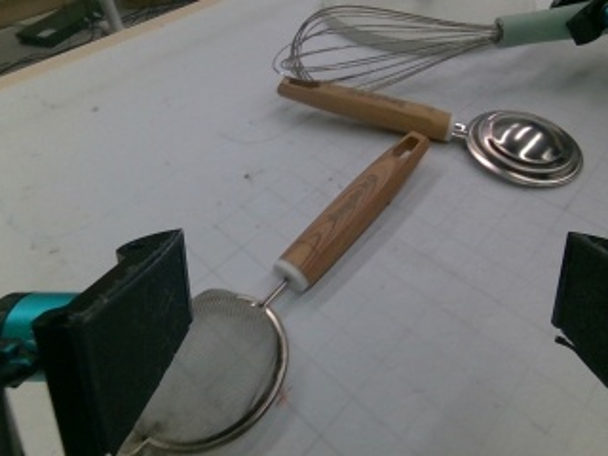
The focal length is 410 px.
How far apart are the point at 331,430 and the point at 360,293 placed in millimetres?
64

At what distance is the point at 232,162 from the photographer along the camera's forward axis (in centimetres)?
27.4

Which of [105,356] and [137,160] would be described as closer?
[105,356]

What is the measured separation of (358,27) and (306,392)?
0.32m

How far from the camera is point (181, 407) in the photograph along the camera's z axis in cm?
17.1

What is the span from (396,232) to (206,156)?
0.453ft

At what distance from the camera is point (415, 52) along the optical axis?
350mm

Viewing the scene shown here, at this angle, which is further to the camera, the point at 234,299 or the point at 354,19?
the point at 354,19

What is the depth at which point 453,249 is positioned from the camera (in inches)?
8.33

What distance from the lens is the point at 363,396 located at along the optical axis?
6.59 inches

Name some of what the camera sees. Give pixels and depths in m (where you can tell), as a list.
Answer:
- wooden handle [356, 208]: 0.211 m
- mesh bowl [223, 371]

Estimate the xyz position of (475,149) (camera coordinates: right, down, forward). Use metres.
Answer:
(0.109, -0.050, 0.255)

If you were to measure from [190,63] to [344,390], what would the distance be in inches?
12.32

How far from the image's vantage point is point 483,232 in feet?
0.71

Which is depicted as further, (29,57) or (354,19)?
(29,57)

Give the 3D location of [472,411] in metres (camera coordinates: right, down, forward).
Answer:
(0.067, 0.073, 0.159)

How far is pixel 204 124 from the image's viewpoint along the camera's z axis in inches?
11.99

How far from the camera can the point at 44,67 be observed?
1.260ft
